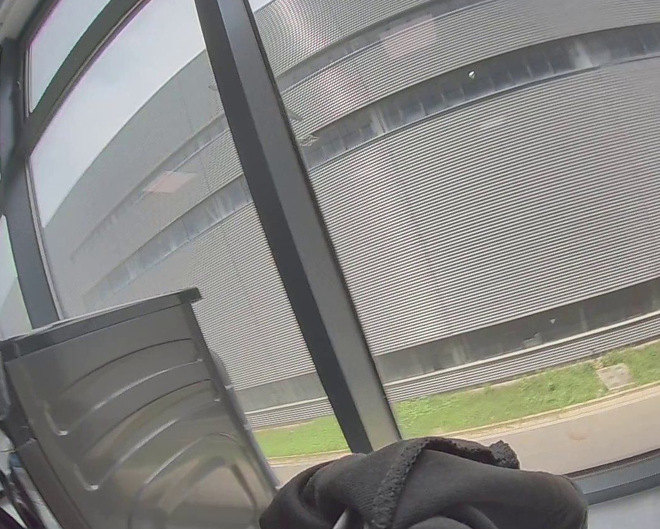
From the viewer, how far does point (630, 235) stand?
1.701 feet

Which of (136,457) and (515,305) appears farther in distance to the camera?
(515,305)

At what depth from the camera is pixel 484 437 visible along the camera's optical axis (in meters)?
0.69

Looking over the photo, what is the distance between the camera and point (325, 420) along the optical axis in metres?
0.85

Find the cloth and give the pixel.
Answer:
(479, 509)

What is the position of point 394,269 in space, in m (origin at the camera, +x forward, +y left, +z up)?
(0.734, -0.146, -0.010)

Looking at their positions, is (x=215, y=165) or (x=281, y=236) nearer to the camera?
(x=281, y=236)

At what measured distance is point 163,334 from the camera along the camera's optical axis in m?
0.53

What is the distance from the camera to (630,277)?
0.52 meters

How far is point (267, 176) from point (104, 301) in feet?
3.31

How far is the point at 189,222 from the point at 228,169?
20.8 centimetres

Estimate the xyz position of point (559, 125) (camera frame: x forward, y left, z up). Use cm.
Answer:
(55.8, -45.4, 30.9)

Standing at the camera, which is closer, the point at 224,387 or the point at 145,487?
the point at 145,487

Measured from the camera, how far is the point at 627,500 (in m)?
0.46

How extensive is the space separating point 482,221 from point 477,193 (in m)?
0.06

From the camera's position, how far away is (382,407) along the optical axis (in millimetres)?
751

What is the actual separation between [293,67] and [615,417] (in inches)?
46.13

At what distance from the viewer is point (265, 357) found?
2.896ft
